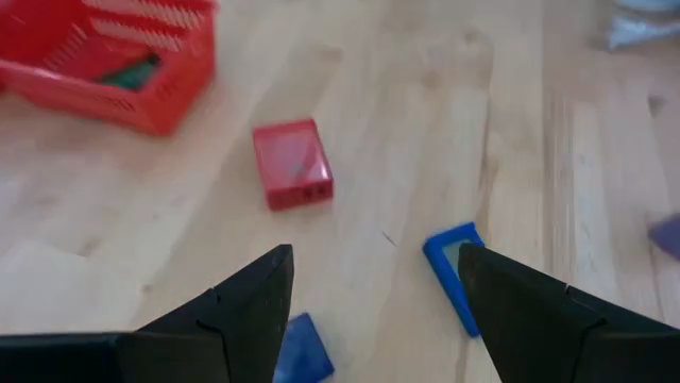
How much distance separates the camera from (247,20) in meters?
0.35

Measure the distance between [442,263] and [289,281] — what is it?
0.14 metres

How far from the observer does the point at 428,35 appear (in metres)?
0.35

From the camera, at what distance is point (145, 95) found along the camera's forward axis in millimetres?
220

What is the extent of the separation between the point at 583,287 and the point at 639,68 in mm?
256

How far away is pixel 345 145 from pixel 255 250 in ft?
0.35

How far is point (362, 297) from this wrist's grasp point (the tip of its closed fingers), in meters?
0.11

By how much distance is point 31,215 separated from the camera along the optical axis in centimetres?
22.8

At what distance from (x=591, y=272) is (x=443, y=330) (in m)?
0.11

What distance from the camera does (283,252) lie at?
0.10m

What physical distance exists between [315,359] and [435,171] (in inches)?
6.19

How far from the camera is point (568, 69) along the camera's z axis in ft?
1.08

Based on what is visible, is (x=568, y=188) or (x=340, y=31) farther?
(x=340, y=31)

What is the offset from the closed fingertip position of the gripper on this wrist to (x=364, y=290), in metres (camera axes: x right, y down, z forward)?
(0.004, 0.040, 0.104)

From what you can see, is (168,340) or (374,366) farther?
(374,366)

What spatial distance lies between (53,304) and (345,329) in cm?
17.3

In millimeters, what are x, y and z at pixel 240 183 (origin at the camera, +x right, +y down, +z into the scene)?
(-74, -8, 249)

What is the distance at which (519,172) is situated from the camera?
265mm

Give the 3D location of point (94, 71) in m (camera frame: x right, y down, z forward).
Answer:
(-0.217, -0.108, 0.297)

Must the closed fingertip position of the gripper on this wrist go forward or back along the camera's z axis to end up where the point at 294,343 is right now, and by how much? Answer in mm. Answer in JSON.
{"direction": "forward", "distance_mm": 71}

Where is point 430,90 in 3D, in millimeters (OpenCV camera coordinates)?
(79, -93, 307)

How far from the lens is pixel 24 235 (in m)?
0.22

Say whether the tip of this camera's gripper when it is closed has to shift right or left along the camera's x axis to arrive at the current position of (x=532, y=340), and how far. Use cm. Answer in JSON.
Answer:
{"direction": "right", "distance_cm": 3.0}

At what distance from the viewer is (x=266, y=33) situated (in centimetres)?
33.7

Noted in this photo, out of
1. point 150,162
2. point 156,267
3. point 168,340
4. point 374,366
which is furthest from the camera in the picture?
point 150,162

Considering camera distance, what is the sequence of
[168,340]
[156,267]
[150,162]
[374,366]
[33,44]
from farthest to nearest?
[33,44] > [150,162] > [156,267] > [374,366] > [168,340]

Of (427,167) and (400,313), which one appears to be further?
(427,167)
